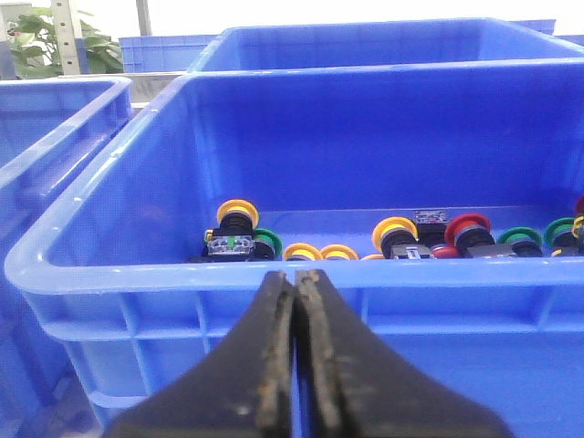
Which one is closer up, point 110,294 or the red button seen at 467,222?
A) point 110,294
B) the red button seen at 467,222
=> A
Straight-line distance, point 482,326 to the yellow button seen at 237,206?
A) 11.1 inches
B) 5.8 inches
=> A
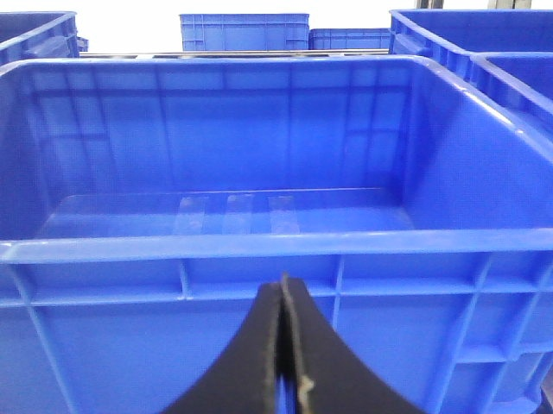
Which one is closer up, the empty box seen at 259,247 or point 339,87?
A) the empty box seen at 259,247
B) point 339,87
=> A
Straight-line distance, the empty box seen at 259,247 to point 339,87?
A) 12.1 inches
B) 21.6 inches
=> A
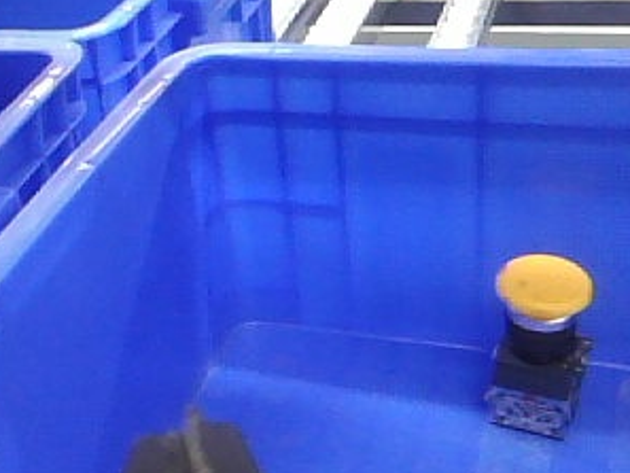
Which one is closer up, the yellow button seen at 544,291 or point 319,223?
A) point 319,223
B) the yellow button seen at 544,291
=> B
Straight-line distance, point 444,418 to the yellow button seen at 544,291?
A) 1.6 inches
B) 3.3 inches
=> B
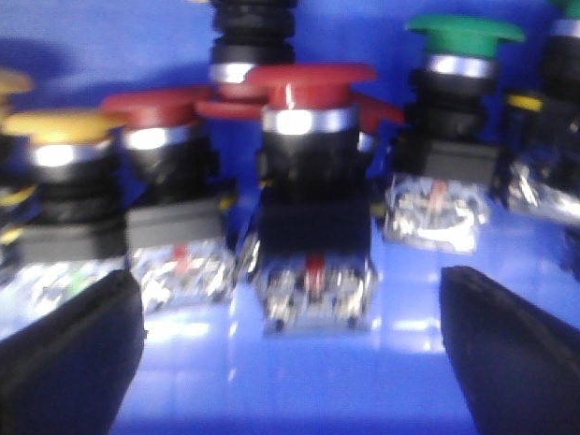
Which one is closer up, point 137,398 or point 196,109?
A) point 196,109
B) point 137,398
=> A
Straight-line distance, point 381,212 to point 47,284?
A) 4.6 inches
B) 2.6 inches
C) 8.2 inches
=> A
